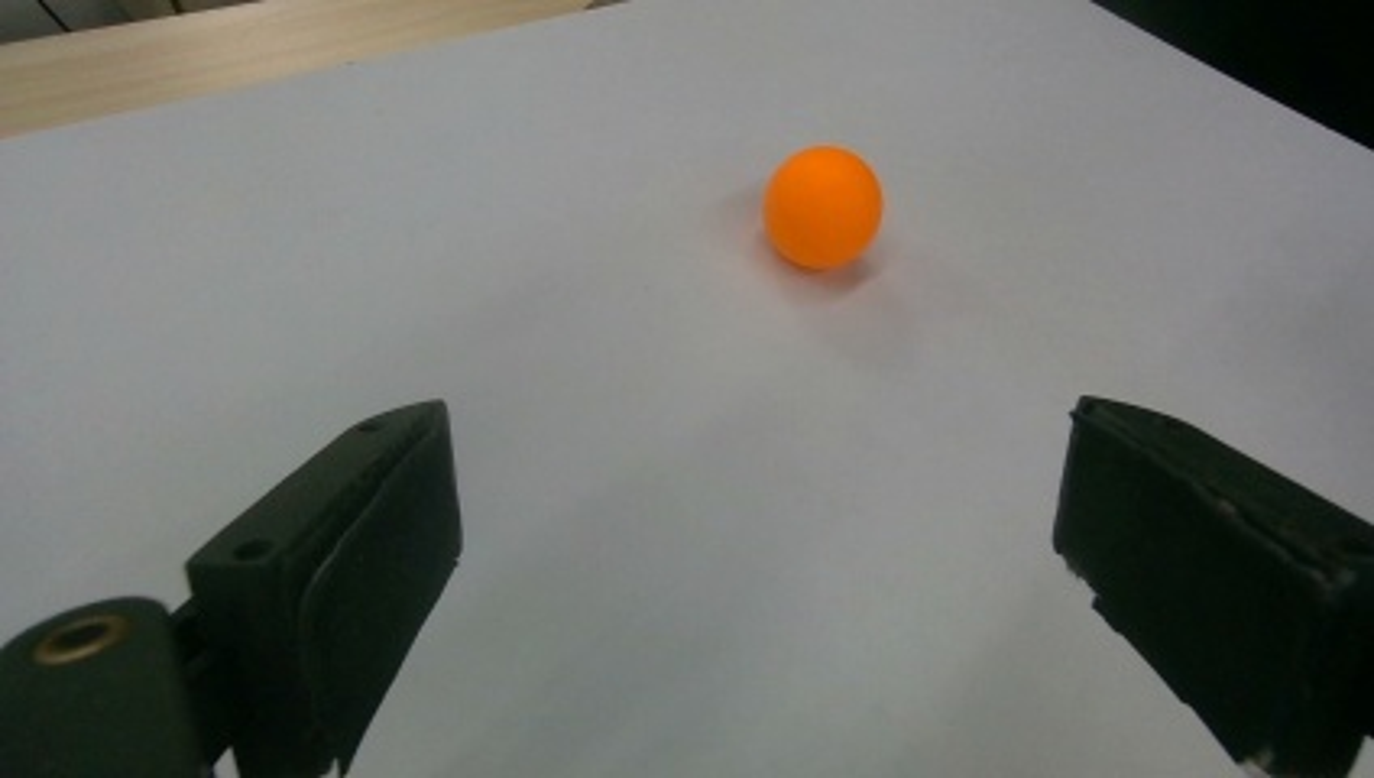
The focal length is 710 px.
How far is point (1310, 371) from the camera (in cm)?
25.3
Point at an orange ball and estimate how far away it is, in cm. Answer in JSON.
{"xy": [824, 205], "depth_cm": 22.3}
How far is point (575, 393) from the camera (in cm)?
20.4
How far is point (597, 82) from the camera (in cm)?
29.7
